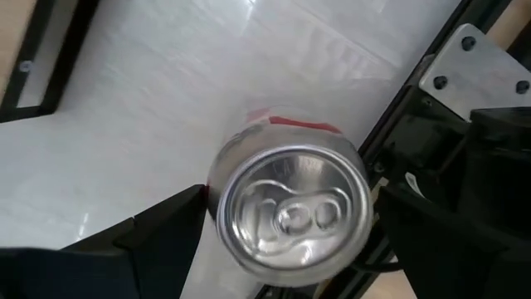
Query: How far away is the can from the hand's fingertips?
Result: Approx. 2.1 centimetres.
